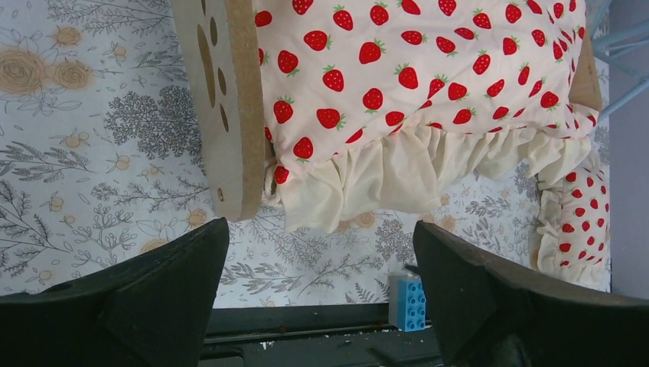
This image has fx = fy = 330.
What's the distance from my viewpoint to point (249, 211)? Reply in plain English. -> 213 mm.
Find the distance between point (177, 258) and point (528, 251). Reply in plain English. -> Looks like 635 mm.
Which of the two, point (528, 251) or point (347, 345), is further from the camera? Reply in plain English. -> It would be point (528, 251).
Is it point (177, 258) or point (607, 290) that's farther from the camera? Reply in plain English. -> Point (607, 290), it's more distant.
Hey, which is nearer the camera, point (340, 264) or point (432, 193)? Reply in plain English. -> It looks like point (432, 193) is nearer.
